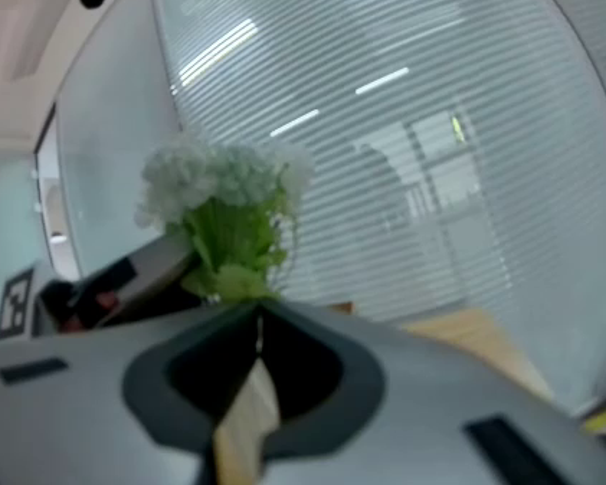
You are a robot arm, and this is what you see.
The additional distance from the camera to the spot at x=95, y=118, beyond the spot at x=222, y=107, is 0.132m.
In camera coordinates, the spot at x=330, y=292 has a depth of 0.520m.
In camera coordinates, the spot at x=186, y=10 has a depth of 0.397m.
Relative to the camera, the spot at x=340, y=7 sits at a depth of 0.331m.
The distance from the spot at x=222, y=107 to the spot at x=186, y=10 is 0.449m.
